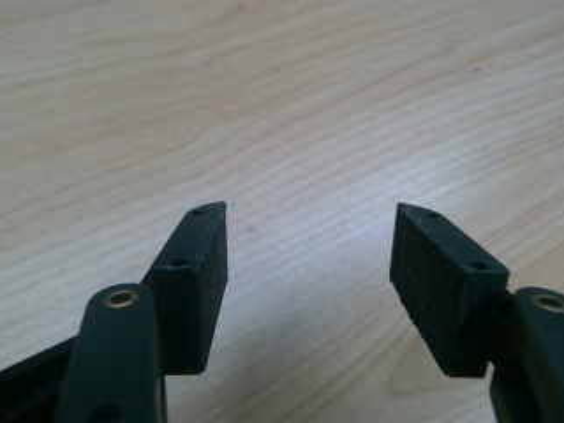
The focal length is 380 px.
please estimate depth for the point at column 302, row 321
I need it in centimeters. roughly 13.5 cm
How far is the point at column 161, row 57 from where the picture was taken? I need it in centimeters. roughly 21.1 cm
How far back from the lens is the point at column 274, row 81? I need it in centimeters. roughly 20.4 cm
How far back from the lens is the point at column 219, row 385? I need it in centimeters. roughly 12.2 cm
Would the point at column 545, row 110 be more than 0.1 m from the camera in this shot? yes
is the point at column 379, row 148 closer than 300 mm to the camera yes
